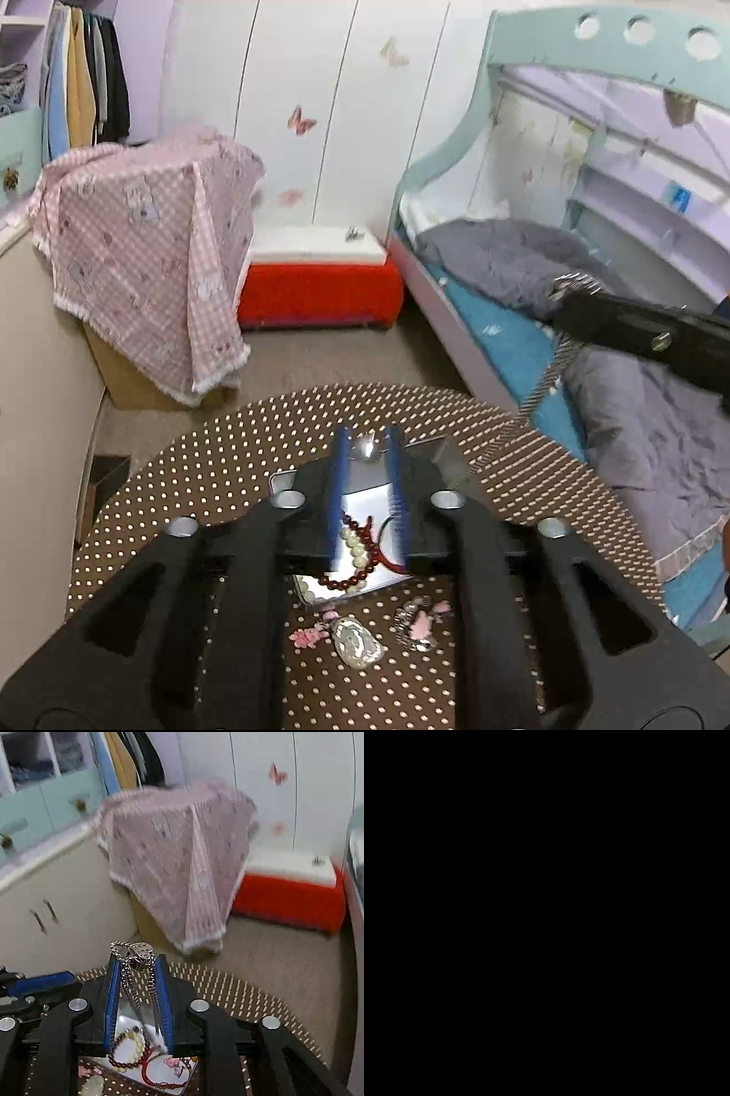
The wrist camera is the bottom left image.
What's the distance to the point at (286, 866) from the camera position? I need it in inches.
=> 49.2 inches
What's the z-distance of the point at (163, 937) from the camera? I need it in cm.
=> 131.1 centimetres
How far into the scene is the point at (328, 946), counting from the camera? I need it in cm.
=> 123.5 centimetres
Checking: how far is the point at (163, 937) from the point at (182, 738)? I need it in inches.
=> 49.0 inches
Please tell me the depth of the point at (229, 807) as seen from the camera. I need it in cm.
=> 106.8 centimetres
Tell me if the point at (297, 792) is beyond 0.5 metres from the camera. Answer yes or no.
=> yes
